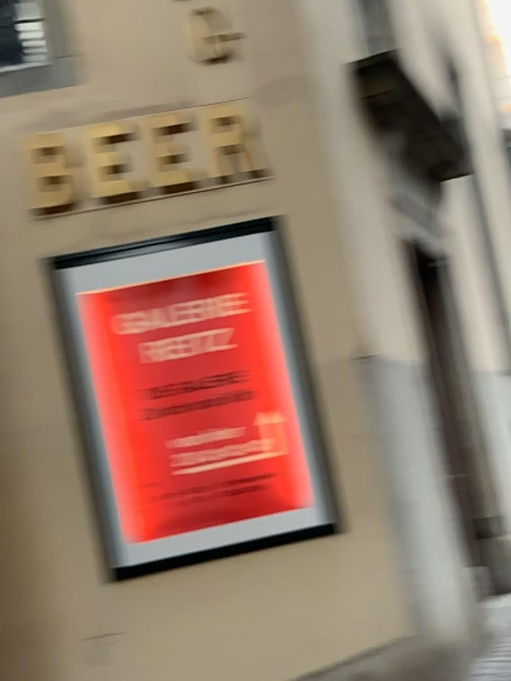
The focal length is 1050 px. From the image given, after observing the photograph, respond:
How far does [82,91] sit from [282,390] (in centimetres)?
161

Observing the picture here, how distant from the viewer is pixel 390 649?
4.55 meters

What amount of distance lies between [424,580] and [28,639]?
1758mm

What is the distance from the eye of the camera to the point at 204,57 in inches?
191

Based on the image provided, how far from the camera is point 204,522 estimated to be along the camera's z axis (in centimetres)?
469

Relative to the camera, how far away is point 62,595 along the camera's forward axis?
4569mm

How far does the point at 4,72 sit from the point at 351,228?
5.56 ft

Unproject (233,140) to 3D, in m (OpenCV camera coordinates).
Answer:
(-0.09, -0.90, 4.79)

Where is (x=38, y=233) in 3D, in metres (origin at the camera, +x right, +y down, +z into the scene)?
(-0.95, -0.47, 4.74)

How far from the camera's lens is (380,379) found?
184 inches

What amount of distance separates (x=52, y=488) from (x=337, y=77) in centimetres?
226

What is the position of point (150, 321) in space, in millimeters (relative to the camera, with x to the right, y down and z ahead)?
(-470, -83, 4799)

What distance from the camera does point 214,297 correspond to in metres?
4.80

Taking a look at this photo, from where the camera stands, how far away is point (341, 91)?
491 cm

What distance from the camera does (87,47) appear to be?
4856 mm

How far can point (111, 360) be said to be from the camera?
4.78 m
